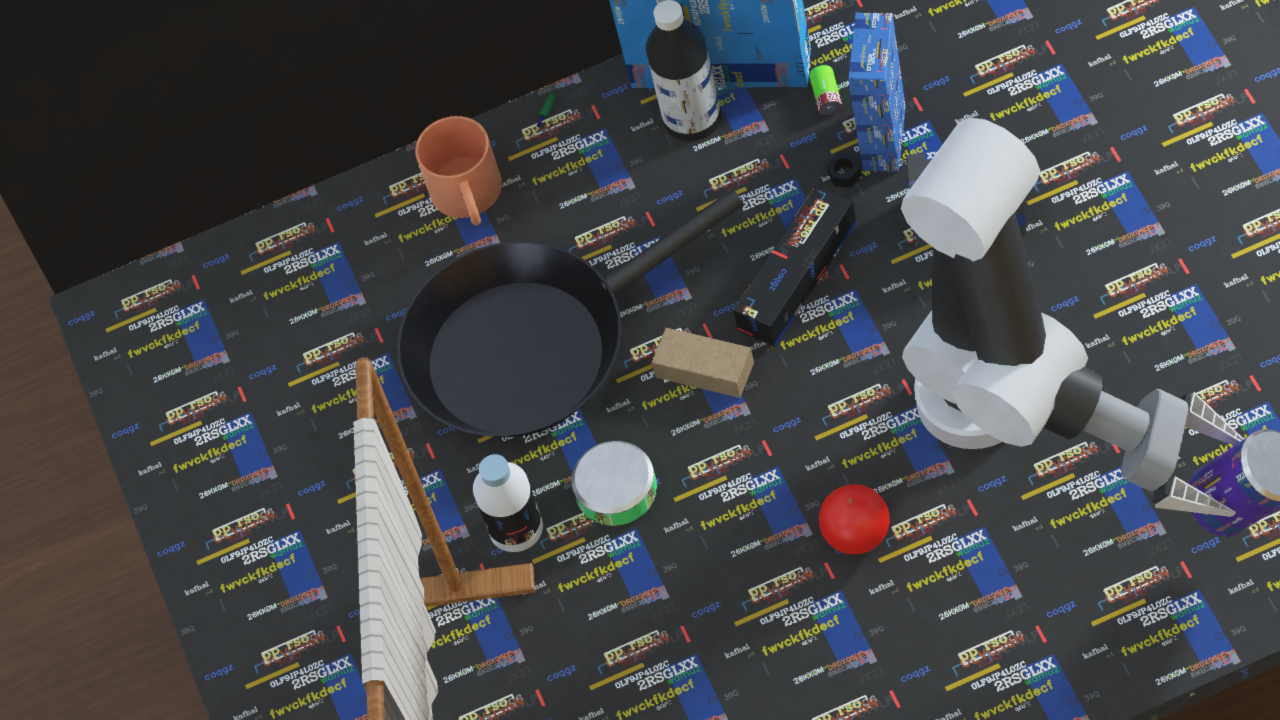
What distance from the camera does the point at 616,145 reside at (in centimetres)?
386.7

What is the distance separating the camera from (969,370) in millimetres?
3347

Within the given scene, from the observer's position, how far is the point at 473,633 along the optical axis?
11.755ft

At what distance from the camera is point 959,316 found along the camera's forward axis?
342.1 centimetres

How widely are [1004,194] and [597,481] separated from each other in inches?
23.63

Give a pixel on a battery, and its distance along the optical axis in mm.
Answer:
[825,90], 3832 mm

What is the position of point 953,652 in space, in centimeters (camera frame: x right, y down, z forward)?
(31.1, 29.0, 349.4)

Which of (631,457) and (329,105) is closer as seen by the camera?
(631,457)

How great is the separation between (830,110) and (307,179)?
69.6 cm

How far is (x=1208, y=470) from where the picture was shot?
11.233ft

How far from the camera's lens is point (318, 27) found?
396.7 centimetres

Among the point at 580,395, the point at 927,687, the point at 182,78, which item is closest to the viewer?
the point at 927,687

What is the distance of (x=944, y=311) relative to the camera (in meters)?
3.429

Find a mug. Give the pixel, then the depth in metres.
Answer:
(459, 167), 3.878 metres

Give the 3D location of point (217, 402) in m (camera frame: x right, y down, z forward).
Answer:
(-0.453, 0.046, 3.771)

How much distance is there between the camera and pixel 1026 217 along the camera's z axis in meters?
3.742

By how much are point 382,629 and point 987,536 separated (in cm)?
75.3

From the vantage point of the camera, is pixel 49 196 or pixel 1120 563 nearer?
pixel 1120 563

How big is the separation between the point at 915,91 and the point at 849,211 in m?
0.192
